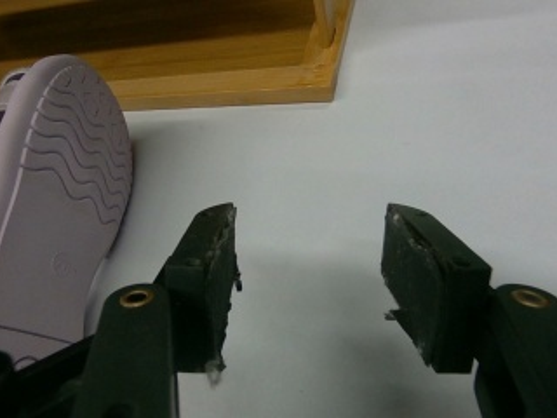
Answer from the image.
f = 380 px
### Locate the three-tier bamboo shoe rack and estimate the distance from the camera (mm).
[126, 79], 254 mm

